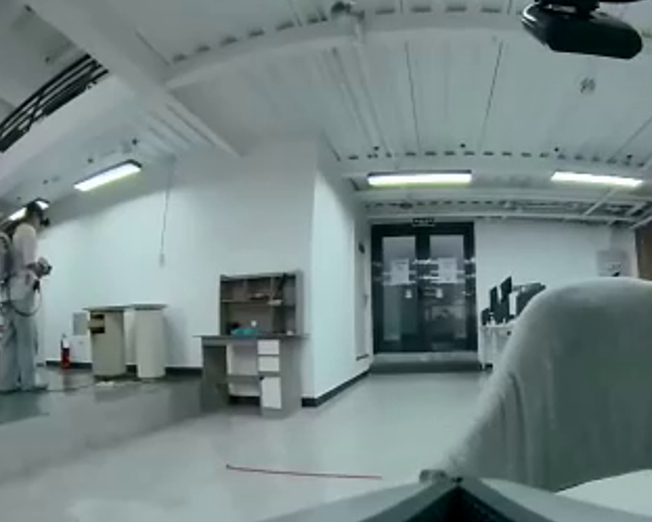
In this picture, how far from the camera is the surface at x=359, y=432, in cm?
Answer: 208.6 cm.
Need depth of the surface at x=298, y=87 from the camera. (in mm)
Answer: 2924 mm.
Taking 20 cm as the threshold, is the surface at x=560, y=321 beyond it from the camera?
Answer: Yes.
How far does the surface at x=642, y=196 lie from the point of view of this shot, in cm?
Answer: 299.4 cm.
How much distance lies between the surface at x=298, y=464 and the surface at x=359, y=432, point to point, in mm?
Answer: 625 mm.
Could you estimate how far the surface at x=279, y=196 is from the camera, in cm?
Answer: 352.8 cm.
